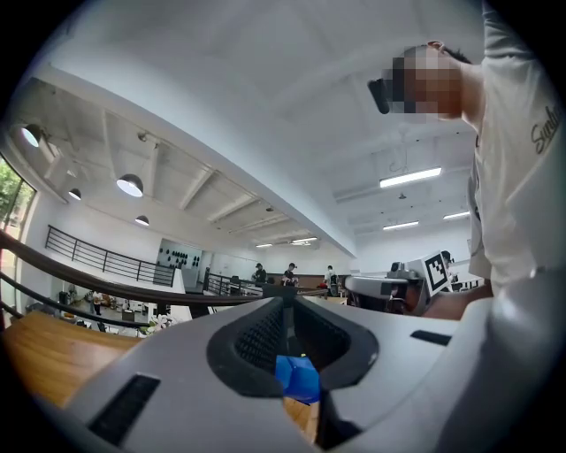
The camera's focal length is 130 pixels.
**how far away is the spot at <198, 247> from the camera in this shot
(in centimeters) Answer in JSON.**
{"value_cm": 623.5}

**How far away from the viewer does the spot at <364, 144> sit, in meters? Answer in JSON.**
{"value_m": 2.329}

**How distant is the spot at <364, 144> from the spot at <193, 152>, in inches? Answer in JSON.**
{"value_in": 120.5}

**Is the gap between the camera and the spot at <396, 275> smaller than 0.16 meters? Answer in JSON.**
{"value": false}

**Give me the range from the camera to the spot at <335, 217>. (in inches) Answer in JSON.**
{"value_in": 140.6}

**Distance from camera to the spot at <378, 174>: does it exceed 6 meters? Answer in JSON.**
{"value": false}

